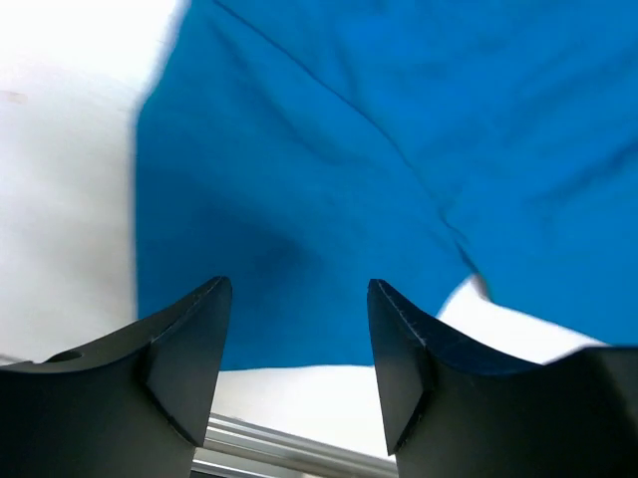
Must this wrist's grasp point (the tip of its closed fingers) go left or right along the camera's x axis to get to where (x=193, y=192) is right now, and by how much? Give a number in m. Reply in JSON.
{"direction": "left", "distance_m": 0.049}

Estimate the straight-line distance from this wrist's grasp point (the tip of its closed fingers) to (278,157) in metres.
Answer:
0.06

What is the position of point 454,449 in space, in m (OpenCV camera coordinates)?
(0.023, 0.034, 0.064)

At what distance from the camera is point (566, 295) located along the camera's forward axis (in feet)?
0.82

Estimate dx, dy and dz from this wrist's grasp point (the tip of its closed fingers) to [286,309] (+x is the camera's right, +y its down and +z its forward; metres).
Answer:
(-0.008, 0.020, 0.069)

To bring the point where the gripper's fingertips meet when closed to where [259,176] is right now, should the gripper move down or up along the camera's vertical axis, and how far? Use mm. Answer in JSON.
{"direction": "up", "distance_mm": 47}

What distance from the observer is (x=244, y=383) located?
237mm

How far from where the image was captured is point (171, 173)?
175 millimetres

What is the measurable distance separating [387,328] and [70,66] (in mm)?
153

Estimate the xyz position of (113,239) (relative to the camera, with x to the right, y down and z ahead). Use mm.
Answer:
(-94, -2, 184)

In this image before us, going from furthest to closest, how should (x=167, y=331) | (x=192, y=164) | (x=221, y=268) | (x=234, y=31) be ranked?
(x=221, y=268)
(x=192, y=164)
(x=234, y=31)
(x=167, y=331)

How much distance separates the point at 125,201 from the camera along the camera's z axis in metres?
0.18

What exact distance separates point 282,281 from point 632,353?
181mm

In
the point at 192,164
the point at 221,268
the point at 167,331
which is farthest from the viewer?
the point at 221,268

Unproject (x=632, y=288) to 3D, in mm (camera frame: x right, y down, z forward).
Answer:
(213, 30, 257)

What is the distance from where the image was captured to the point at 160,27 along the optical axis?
0.490 ft

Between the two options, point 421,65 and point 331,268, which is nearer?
point 421,65

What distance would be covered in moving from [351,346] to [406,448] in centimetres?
15.2

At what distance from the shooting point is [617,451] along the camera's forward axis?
0.03 meters

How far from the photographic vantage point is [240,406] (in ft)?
0.80

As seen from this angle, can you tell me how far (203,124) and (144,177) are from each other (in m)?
0.04

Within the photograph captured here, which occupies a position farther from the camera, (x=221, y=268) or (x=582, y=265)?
(x=582, y=265)

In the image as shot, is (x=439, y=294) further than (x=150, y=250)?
Yes

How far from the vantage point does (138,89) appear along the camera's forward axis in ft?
0.52

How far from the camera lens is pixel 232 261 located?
7.87 inches

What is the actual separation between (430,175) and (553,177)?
0.236 ft
